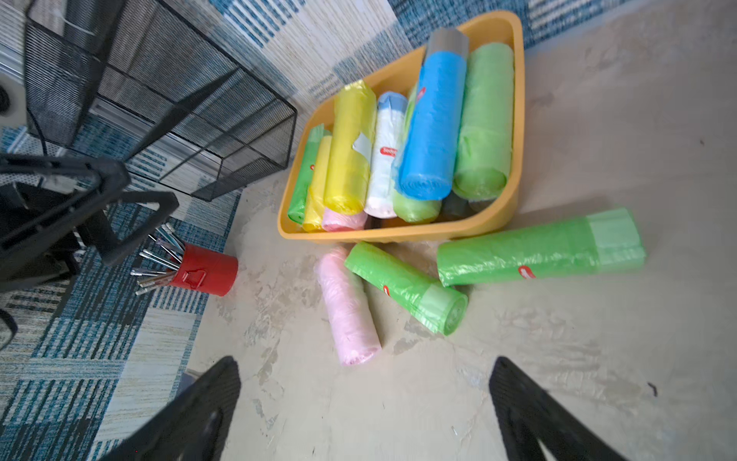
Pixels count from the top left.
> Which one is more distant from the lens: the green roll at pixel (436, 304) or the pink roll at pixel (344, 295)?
The pink roll sits farther back.
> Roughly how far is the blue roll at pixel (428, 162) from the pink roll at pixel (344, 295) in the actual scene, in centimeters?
About 18.9 cm, straight-line.
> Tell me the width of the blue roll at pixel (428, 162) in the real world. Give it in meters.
0.041 m, roughly.
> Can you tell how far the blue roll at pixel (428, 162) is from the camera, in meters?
Roughly 0.213 m.
